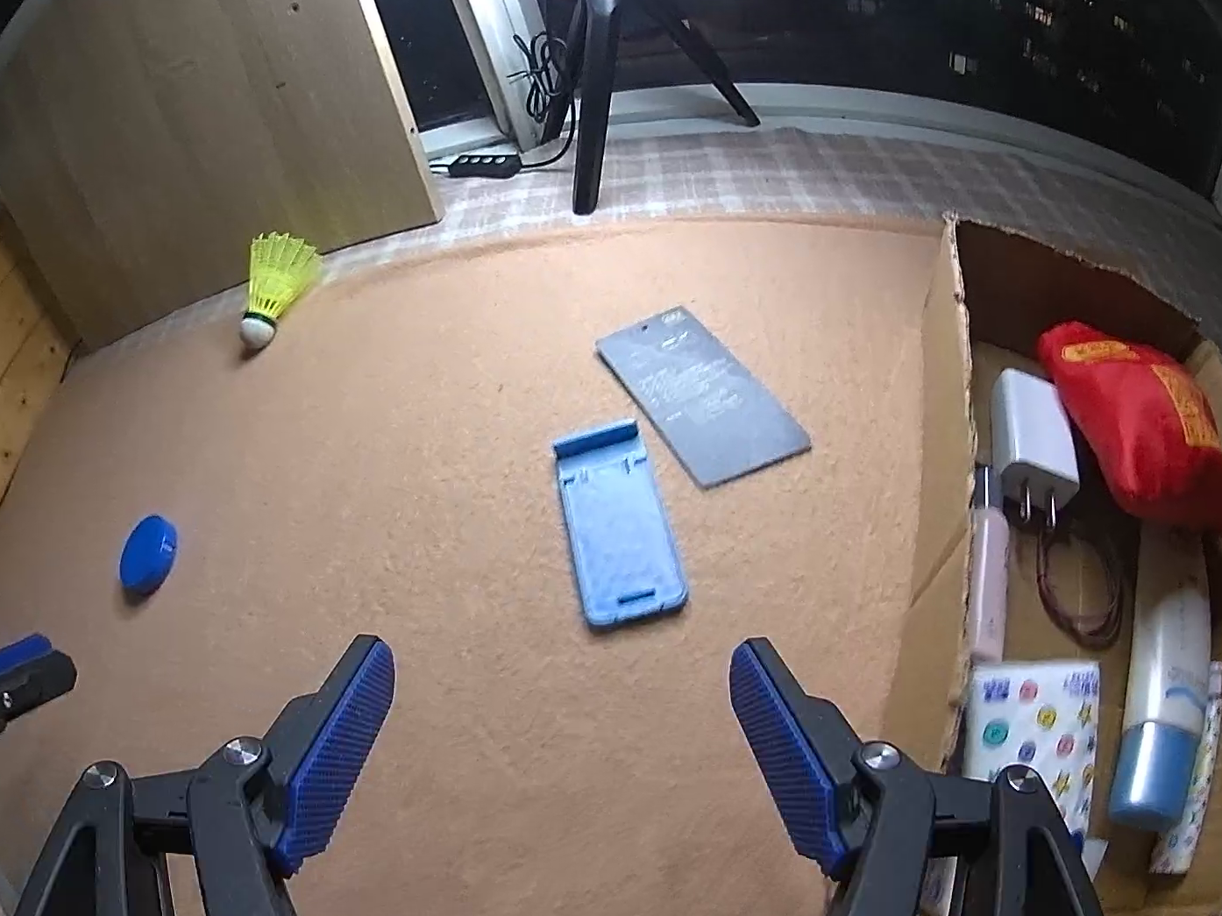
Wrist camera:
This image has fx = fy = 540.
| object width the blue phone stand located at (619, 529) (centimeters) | 3.7 |
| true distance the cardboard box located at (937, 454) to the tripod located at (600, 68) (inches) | 11.4 |
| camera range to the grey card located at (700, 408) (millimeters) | 215 |
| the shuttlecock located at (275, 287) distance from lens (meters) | 0.323 |
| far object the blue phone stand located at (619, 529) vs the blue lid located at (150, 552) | blue lid |
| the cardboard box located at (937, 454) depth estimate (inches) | 6.0 |
